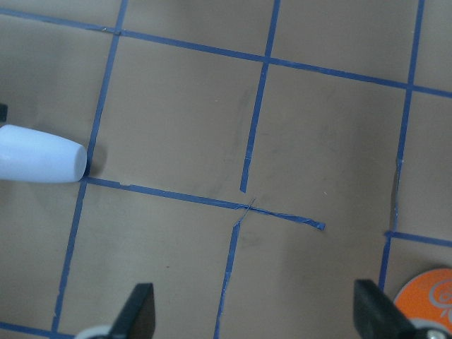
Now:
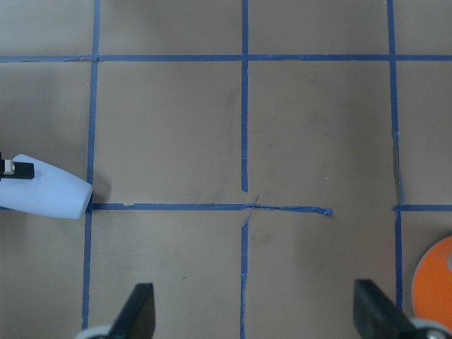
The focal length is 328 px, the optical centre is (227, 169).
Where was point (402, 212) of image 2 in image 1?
[392, 239]
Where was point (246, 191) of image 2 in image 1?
[244, 191]
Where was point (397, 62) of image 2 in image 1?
[413, 92]
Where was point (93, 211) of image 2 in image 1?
[88, 185]
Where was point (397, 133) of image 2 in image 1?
[401, 161]
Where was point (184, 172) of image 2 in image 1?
[186, 162]
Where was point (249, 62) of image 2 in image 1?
[270, 65]
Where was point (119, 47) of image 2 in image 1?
[143, 26]
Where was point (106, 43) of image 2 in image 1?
[131, 19]
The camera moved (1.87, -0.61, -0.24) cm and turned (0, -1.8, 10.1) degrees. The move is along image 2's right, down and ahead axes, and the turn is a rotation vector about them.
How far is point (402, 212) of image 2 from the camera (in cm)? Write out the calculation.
In image 1: (392, 239)
Lens distortion: small
Corrected for the turn = (392, 239) rotated by (0, 1.8, -10.1) degrees = (415, 209)
Parallax in x = 415 - 402 = 13 px
Pixels from centre = 415 - 227 = 188 px
Depth = (focal length * move right - pixels from centre * move ahead) / parallax = (328 * 1.87 - 188 * (-0.24)) / 13 = (613.36 - (-45.12)) / 13 = 658.48 / 13 = 50.7 cm
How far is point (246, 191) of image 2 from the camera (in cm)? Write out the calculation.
In image 1: (244, 191)
Lens distortion: small
Corrected for the turn = (244, 191) rotated by (0, 1.8, -10.1) degrees = (258, 187)
Parallax in x = 258 - 246 = 12 px
Pixels from centre = 258 - 227 = 31 px
Depth = (focal length * move right - pixels from centre * move ahead) / parallax = (328 * 1.87 - 31 * (-0.24)) / 12 = (613.36 - (-7.44)) / 12 = 620.8 / 12 = 51.7 cm
